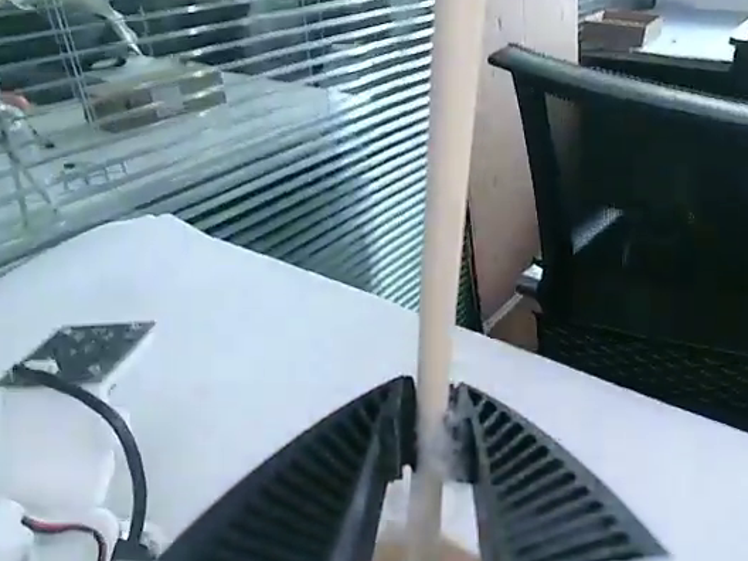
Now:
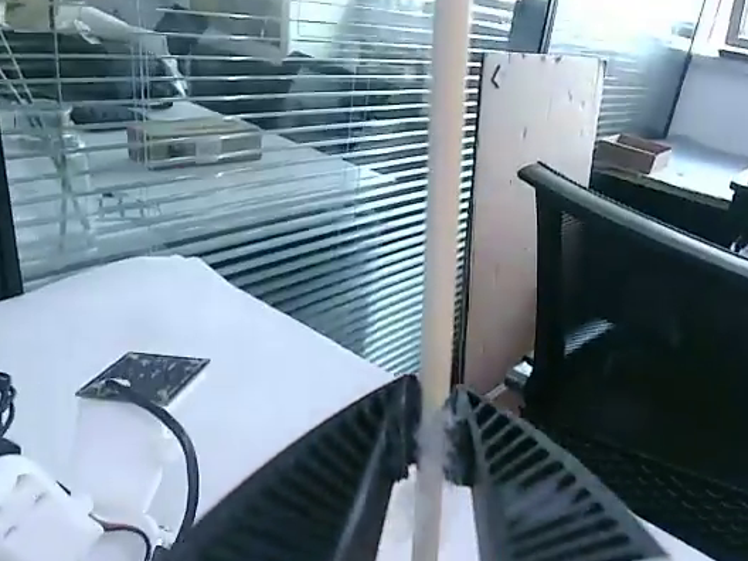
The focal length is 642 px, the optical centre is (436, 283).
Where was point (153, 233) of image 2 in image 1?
[121, 195]
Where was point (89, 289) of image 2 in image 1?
[58, 265]
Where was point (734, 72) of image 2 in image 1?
out of view
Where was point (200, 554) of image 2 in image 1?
on the gripper
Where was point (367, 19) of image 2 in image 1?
out of view
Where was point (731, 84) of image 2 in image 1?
out of view
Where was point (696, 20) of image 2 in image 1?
out of view
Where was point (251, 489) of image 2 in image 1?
on the gripper
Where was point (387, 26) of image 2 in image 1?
out of view
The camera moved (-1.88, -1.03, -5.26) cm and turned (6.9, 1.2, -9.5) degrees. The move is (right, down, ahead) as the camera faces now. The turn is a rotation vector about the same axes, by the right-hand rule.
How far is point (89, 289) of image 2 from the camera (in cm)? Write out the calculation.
Match in image 1: (58, 265)
Lens distortion: small
With the camera's turn undone = (58, 265) rotated by (-6.9, -1.2, 9.5) degrees = (42, 278)
Parallax in x = 42 - 89 = -47 px
Pixels from centre = 42 - 436 = -394 px
Depth = (focal length * move right - pixels from centre * move ahead) / parallax = (642 * (-1.88) - (-394) * (-5.26)) / (-47) = (-1206.96 - 2072.44) / (-47) = -3279.4 / (-47) = 69.8 cm
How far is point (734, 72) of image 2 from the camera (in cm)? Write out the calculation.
Match in image 1: out of view, so can't triangulate
Depth ~ 221.2 cm
